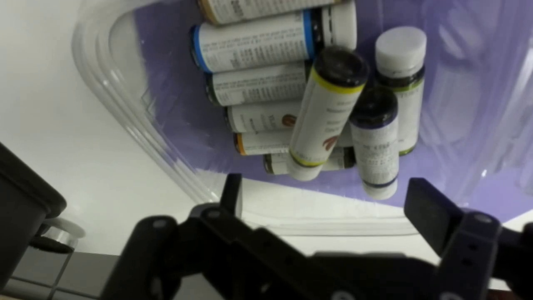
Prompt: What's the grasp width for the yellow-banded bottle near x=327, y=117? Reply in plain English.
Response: To fit around the yellow-banded bottle near x=327, y=117, the fingers should spread 2.3 centimetres.

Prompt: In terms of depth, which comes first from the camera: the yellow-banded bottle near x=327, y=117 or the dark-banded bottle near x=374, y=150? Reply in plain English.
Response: Of the yellow-banded bottle near x=327, y=117 and the dark-banded bottle near x=374, y=150, the camera is closer to the yellow-banded bottle.

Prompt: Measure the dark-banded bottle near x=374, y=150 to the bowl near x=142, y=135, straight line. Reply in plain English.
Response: The segment joining the dark-banded bottle near x=374, y=150 and the bowl has a length of 18.3 centimetres.

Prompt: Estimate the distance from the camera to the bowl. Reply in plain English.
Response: The distance between the lens and the bowl is 25.1 centimetres.

